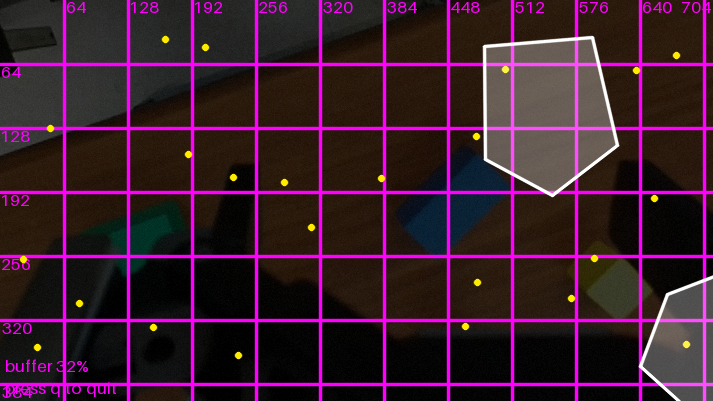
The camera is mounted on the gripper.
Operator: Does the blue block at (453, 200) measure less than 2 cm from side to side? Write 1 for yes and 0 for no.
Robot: 0
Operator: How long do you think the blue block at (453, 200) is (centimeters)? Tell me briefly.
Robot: Estimated 6.0 cm.
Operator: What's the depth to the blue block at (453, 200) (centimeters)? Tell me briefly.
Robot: Depth: 36.4 cm.
